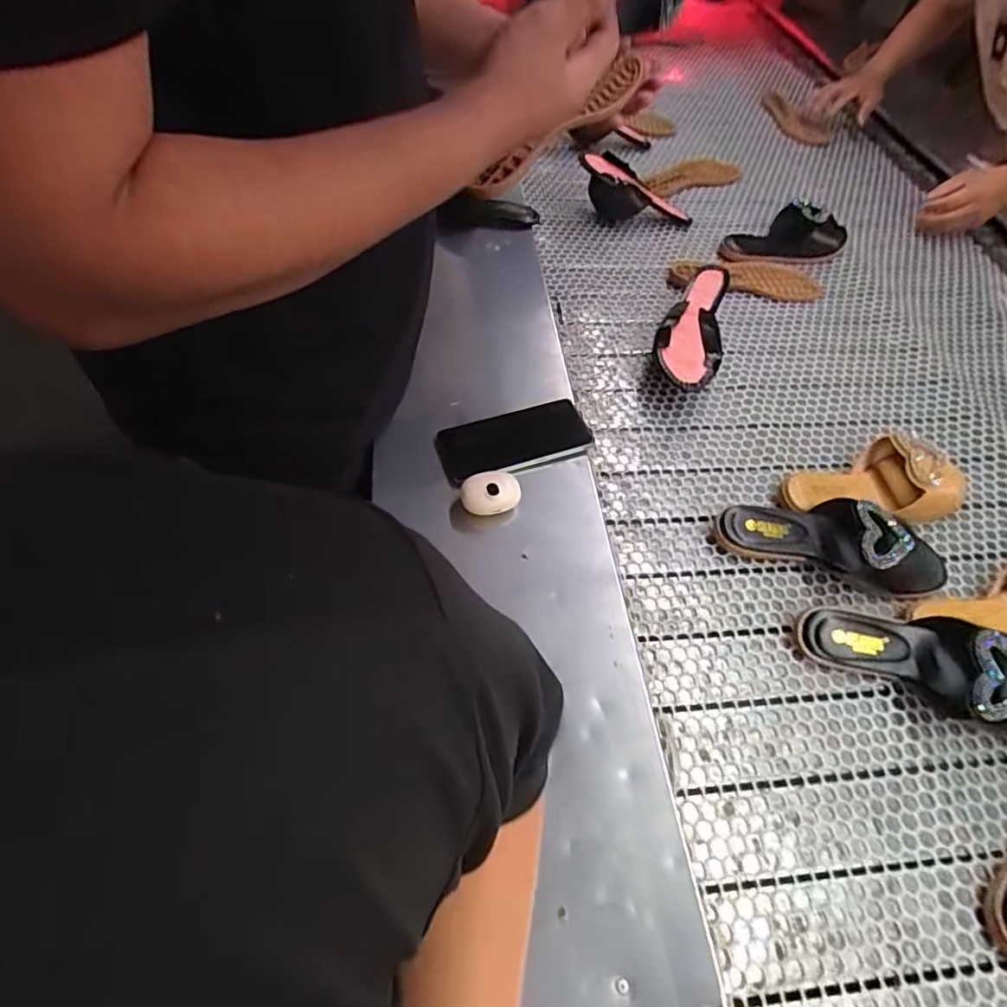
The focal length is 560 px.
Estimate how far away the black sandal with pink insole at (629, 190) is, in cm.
91.9
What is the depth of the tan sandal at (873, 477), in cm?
61.4
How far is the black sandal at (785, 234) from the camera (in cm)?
88.4
